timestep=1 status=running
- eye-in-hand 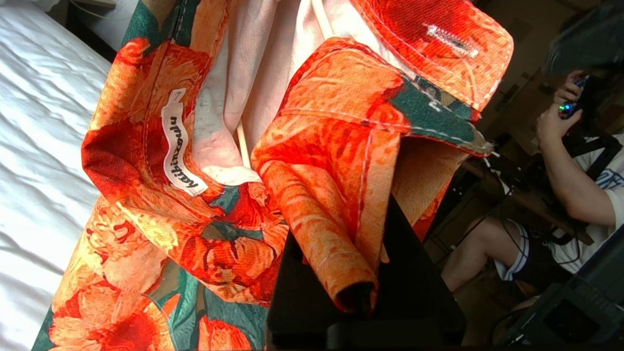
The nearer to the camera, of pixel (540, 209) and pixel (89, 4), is pixel (540, 209).
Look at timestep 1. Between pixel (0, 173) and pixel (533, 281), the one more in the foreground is pixel (0, 173).
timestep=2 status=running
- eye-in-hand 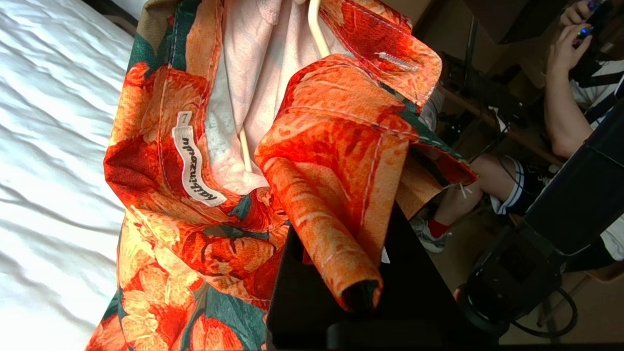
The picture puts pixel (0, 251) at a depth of 13.8 inches.
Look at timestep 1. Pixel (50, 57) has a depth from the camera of 27.3 inches.
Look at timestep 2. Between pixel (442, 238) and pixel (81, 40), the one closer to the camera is pixel (81, 40).
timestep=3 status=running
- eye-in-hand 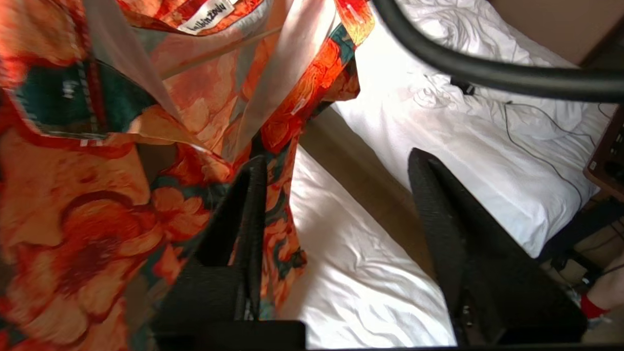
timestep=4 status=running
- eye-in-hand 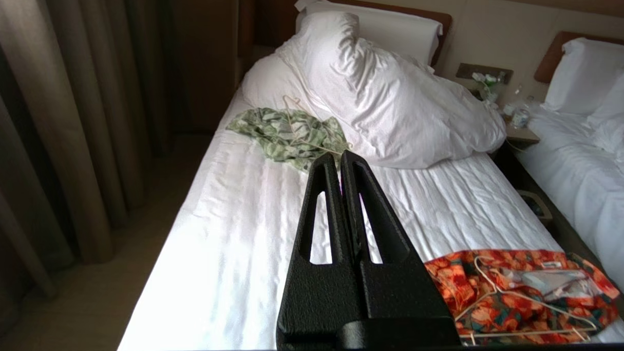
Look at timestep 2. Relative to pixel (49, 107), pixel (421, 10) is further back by 71.3 inches.
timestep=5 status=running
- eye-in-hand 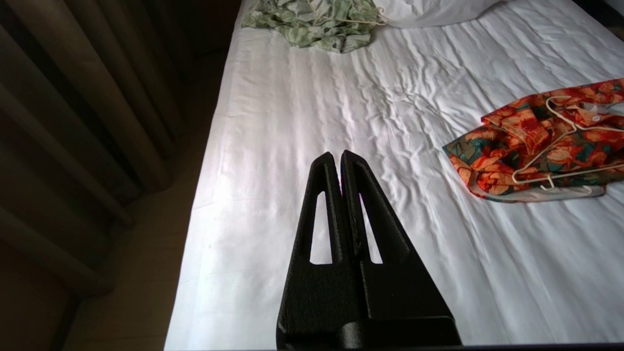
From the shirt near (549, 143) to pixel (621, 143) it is 4.9 inches.
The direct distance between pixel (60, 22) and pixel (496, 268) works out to 43.4 inches.
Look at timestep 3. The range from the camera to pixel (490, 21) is 52.9 inches.
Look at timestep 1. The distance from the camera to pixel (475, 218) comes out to 51.6 inches.
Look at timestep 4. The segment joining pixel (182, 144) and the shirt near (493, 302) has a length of 77.5 inches.
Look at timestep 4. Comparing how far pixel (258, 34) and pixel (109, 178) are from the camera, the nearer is pixel (109, 178).
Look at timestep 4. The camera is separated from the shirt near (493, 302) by 30.3 inches.
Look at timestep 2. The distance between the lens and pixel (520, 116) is 43.0 inches.
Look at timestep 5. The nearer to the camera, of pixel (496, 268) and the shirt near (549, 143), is pixel (496, 268).
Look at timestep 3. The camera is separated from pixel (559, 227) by 42.8 inches.
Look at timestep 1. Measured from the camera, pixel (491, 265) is 52.2 inches away.
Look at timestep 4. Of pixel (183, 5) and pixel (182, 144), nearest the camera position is pixel (183, 5).
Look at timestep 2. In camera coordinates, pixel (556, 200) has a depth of 14.6 inches.
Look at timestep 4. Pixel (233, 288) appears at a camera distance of 29.5 inches.
